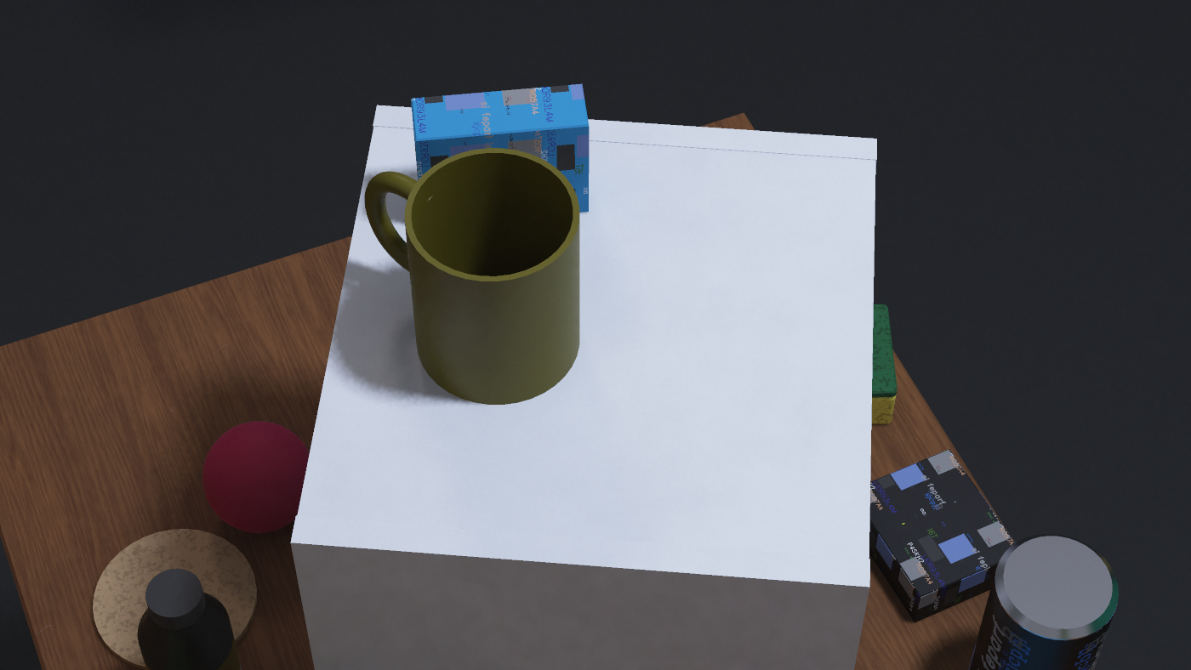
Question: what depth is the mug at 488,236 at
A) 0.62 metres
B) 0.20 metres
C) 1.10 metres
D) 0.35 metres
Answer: C

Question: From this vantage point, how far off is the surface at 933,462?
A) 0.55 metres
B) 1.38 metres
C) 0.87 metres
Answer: B

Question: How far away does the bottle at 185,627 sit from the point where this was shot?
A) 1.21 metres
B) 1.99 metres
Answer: A

